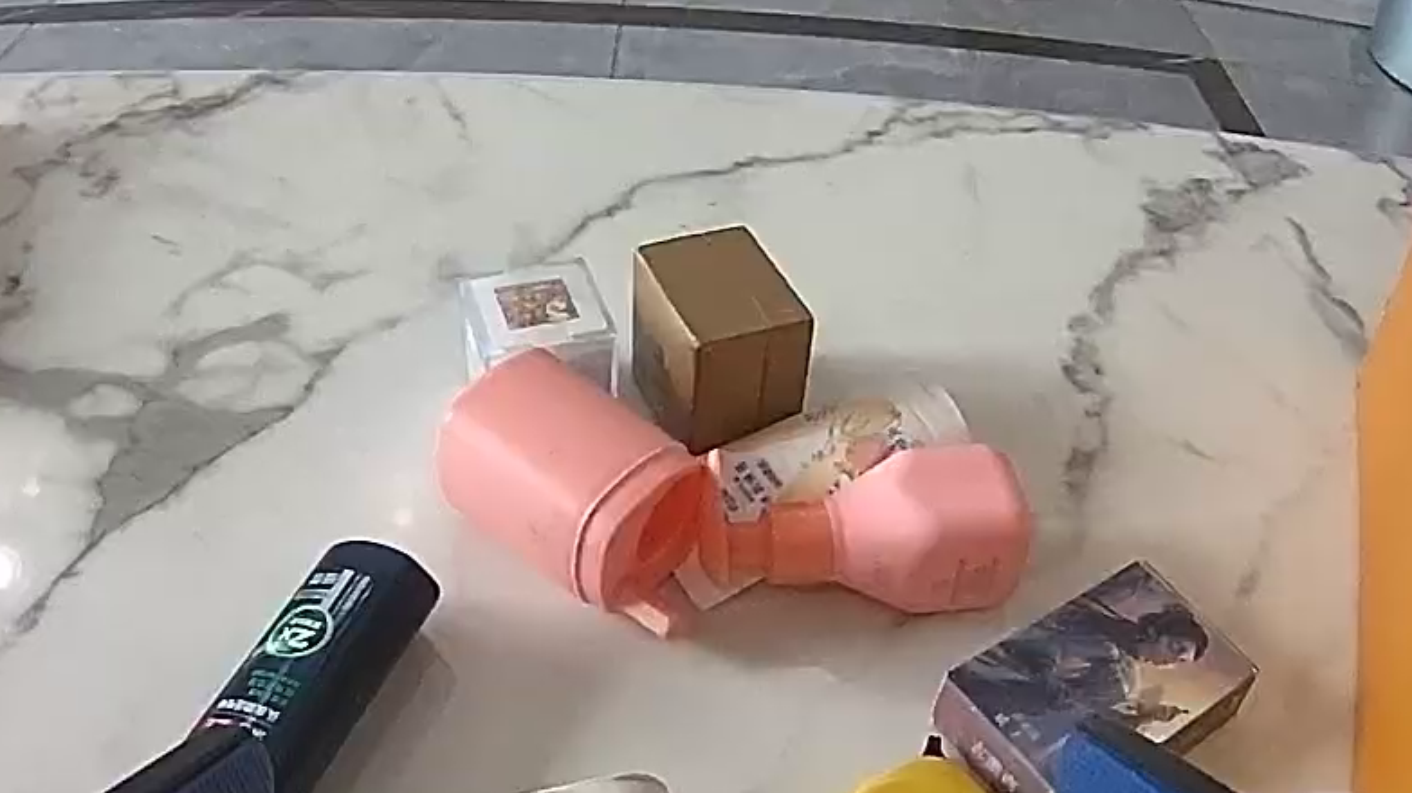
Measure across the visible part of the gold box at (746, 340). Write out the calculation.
Actual size ≈ 6.5 cm
Edge pixels: (631, 333), (812, 344)
Size in the image = √((812 - 631)² + (344 - 333)²) = 181 px
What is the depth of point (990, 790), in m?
0.370
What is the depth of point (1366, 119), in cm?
156.6
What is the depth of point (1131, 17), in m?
1.723
